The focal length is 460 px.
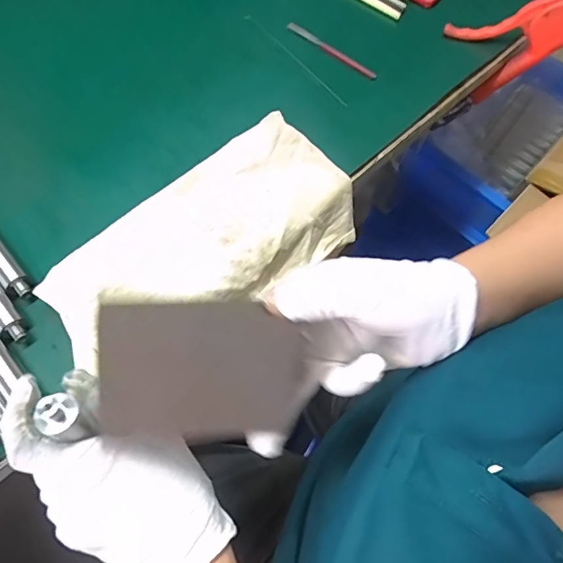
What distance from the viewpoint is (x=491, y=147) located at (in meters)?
0.708

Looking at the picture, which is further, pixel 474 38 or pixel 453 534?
pixel 474 38

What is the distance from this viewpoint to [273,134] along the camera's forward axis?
0.383 m

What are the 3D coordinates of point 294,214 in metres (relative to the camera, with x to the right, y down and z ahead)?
(0.011, -0.054, 0.372)

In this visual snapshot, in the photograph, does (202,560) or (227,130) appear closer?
(202,560)

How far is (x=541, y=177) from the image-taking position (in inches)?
23.56

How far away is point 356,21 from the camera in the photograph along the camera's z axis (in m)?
0.482

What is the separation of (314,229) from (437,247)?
458mm

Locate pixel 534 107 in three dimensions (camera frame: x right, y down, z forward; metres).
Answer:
(0.396, -0.273, 0.722)

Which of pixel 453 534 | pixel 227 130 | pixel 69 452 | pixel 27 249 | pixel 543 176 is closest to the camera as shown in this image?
pixel 453 534

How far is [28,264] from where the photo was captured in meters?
0.352

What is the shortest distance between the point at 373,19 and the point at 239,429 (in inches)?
16.63

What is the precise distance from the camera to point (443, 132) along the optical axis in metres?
0.666

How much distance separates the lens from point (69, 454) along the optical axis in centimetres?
23.1

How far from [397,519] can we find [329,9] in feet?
1.607

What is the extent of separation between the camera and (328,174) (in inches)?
15.13

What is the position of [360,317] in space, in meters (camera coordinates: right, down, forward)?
(0.041, 0.019, 0.239)

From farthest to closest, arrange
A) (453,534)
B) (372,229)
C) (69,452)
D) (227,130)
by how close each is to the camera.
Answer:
(372,229) > (227,130) > (69,452) > (453,534)

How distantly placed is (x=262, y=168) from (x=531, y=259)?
21.1 cm

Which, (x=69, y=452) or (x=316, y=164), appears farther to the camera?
(x=316, y=164)

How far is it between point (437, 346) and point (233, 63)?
326 mm

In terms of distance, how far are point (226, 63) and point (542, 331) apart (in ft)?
1.161

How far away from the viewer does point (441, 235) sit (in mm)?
758
